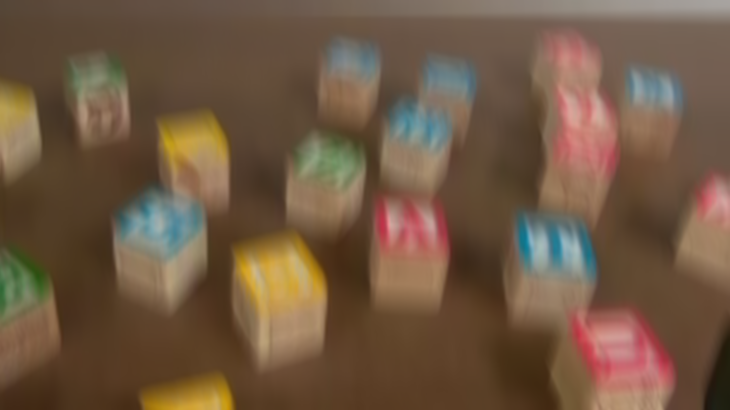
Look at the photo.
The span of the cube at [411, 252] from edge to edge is 3.3 centimeters.
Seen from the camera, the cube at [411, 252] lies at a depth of 33.0 centimeters.
